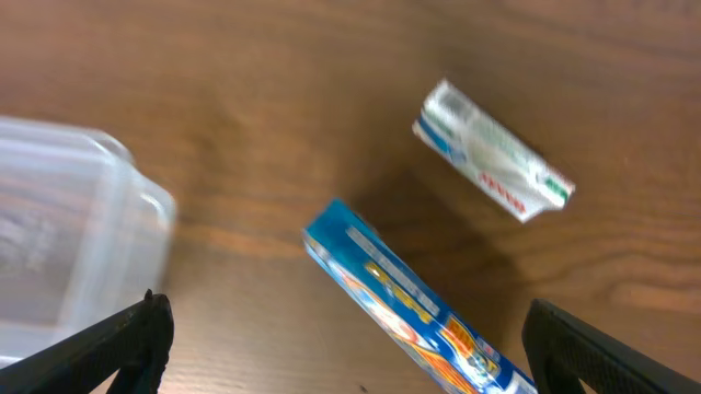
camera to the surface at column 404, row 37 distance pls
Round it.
33 cm
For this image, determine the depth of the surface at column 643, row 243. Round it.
29 cm
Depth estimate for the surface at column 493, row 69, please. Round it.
32 cm
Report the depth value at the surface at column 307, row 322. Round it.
27 cm
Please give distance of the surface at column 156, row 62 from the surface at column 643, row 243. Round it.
44 cm
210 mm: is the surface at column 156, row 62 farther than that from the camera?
yes
